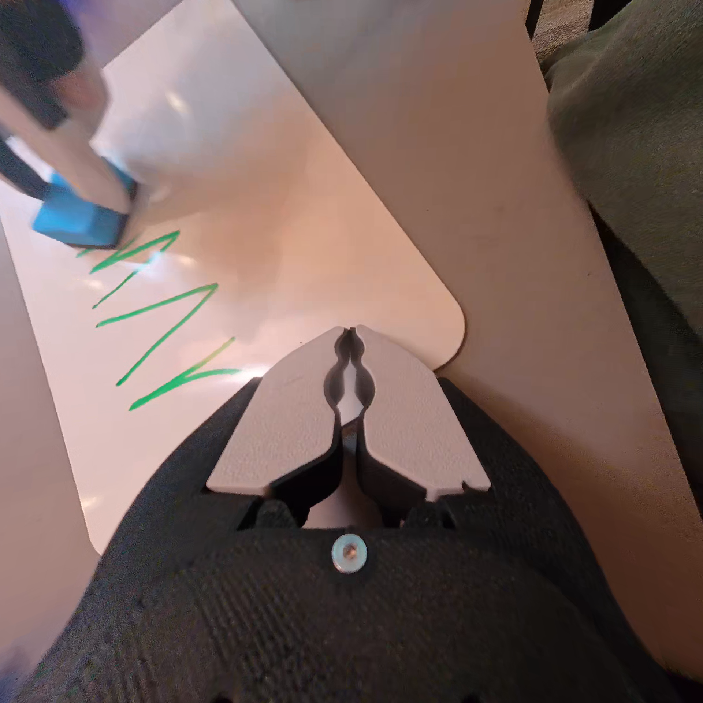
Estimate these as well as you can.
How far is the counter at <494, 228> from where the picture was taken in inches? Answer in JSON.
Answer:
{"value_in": 5.6}
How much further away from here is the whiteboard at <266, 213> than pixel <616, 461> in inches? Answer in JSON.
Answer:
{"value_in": 2.2}
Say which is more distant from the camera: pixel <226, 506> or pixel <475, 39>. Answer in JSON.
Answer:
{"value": "pixel <475, 39>"}
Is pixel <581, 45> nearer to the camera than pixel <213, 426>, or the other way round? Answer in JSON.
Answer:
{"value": "pixel <213, 426>"}
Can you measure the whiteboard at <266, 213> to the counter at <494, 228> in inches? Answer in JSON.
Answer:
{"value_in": 4.9}
